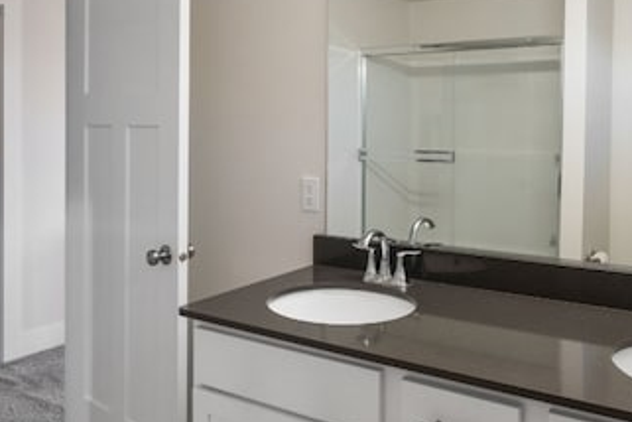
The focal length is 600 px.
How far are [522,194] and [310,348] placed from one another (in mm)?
716

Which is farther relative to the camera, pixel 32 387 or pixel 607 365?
pixel 32 387

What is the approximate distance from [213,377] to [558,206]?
3.15 feet

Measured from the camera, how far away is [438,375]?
113 centimetres

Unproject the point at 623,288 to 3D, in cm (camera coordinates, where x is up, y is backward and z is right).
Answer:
(-19, -138, 75)

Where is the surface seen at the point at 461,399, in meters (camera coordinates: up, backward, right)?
(-0.34, -1.12, 0.27)

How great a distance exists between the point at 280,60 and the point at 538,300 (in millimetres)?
1156

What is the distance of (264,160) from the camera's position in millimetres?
2145

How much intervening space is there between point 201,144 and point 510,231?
48.6 inches

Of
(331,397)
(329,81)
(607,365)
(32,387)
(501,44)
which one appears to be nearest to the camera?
(607,365)

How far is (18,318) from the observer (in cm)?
363

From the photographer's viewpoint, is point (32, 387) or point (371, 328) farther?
point (32, 387)

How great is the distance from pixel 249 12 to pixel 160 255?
87cm

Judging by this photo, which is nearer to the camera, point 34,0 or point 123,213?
point 123,213

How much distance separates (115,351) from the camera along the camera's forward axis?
2285mm

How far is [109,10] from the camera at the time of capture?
214cm

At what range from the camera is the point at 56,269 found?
3.79 m

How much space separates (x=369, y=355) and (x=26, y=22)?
3.17 meters

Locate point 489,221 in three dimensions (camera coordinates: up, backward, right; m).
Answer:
(-0.03, -1.69, 0.50)

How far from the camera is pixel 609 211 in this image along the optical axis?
56.0 inches

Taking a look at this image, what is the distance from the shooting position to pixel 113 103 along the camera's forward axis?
7.07 feet

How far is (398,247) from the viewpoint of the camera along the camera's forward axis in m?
1.83

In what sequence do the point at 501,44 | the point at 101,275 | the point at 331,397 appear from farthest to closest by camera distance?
the point at 101,275 → the point at 501,44 → the point at 331,397
